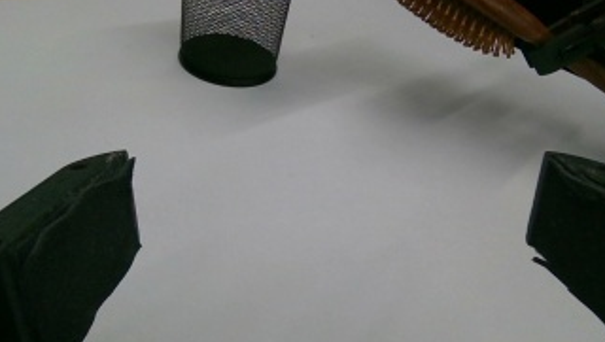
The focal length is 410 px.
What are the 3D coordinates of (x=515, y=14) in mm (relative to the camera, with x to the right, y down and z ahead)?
(159, -117, 301)

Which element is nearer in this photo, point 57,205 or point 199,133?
point 57,205

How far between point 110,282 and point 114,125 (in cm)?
20.7

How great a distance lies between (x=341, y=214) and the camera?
245mm

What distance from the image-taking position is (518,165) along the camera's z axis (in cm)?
33.3

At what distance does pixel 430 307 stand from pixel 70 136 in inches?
8.83

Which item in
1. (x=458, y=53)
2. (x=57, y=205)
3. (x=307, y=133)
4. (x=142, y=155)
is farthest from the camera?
(x=458, y=53)

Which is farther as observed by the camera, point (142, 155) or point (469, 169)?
point (469, 169)

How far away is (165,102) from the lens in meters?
0.291

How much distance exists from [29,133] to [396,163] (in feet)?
0.772

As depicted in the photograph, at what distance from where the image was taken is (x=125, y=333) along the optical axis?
6.55 inches

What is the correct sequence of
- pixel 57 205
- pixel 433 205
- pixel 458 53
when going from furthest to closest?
pixel 458 53
pixel 433 205
pixel 57 205

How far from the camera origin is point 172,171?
241 mm

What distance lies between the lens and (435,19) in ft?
1.002

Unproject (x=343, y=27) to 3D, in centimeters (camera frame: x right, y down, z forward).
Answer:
(4.8, -16.9, 47.9)

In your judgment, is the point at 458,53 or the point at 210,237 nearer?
the point at 210,237

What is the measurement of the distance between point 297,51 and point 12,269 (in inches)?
14.65

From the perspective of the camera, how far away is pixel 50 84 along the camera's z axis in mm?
277

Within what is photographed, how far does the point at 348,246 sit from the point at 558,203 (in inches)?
5.95

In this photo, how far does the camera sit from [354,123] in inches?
12.81

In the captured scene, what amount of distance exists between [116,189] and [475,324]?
193 millimetres

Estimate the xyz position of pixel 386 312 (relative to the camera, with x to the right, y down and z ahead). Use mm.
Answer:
(41, 69, 200)

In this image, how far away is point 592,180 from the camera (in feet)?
0.255
